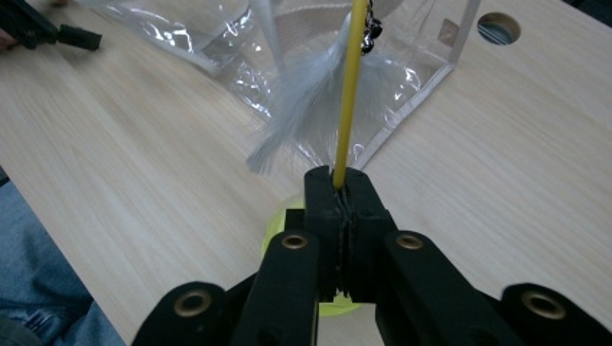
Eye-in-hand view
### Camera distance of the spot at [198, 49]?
37.7 centimetres

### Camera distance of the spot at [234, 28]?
38.5 centimetres

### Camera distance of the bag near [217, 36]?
38.2 centimetres

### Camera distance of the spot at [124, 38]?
39.7 centimetres

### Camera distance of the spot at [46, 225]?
31.9 centimetres

